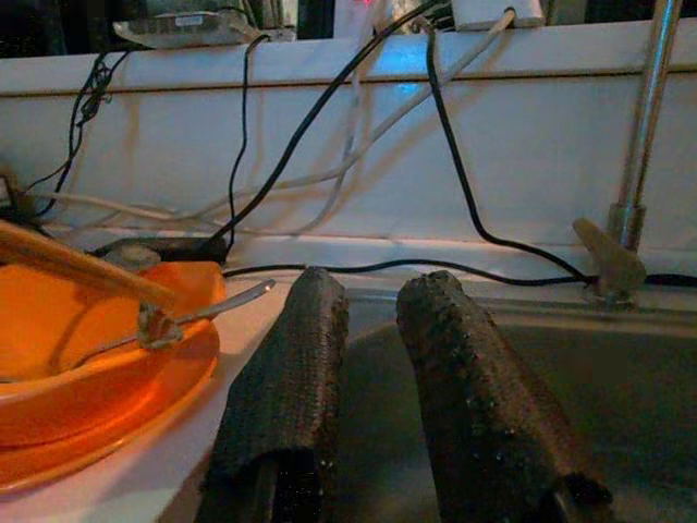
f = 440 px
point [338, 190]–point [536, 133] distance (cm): 19.9
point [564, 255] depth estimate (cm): 42.5
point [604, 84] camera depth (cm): 38.2
